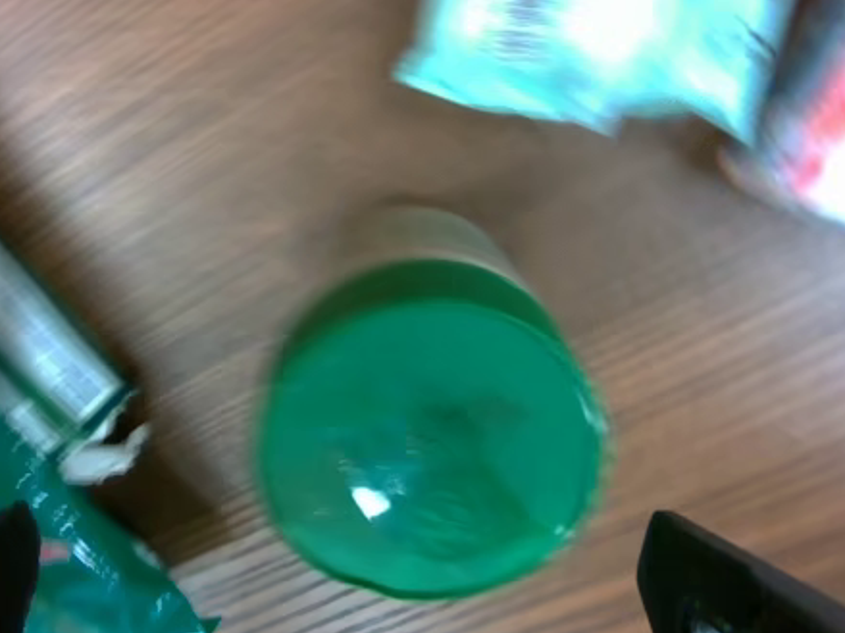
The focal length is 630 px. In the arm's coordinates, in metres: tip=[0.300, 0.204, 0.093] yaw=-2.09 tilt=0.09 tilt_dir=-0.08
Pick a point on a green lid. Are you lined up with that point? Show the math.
Green lid: pixel (432, 437)
Going straight down, the gripper lands at: (341, 483)
Offset right in the image ≈ 0.015 m
Offset up in the image ≈ 0.010 m
Image right, in the arm's axes = (cos(yaw), sin(yaw)) = (cos(-2.09), sin(-2.09)) = (-0.496, -0.868)
Image up, in the arm's axes = (-sin(yaw), cos(yaw)) = (0.868, -0.496)
Move = offset right · image right + offset up · image up = 0.015 · (-0.496, -0.868) + 0.010 · (0.868, -0.496) = (0.001, -0.018) m
Target = tip + move = (0.300, 0.204) + (0.001, -0.018) = (0.301, 0.186) m
Length of the move = √(0.001² + (-0.018)²) = 0.018 m
Lined up (within 0.02 m)? 0.018 < 0.02, so yes
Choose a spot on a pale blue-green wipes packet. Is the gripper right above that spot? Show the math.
Pale blue-green wipes packet: pixel (589, 45)
Going straight down, the gripper lands at: (341, 483)
Offset right in the image ≈ 0.054 m
Offset up in the image ≈ 0.073 m
Image right, in the arm's axes = (cos(yaw), sin(yaw)) = (cos(-2.09), sin(-2.09)) = (-0.496, -0.868)
Image up, in the arm's axes = (-sin(yaw), cos(yaw)) = (0.868, -0.496)
Move = offset right · image right + offset up · image up = 0.054 · (-0.496, -0.868) + 0.073 · (0.868, -0.496) = (0.037, -0.083) m
Target = tip + move = (0.300, 0.204) + (0.037, -0.083) = (0.337, 0.121) m
Length of the move = √(0.037² + (-0.083)²) = 0.091 m
Lined up (within 0.02 m)? 0.091 ≥ 0.02, so no
